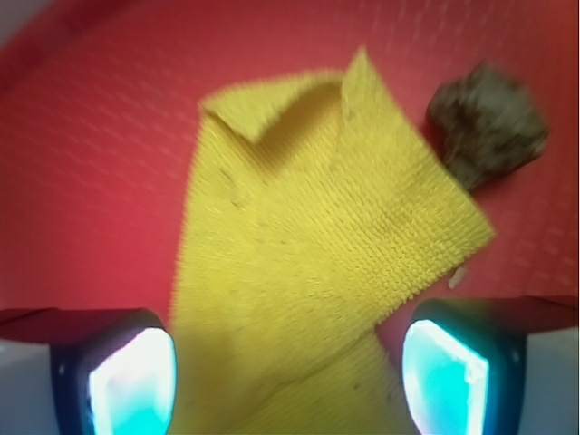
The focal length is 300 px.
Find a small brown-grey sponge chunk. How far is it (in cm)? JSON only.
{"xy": [487, 122], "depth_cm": 8.0}
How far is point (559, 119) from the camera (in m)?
0.098
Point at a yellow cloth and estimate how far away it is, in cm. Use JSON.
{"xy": [317, 263], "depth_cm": 10.4}
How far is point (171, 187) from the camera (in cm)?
12.6
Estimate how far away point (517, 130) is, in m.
0.078
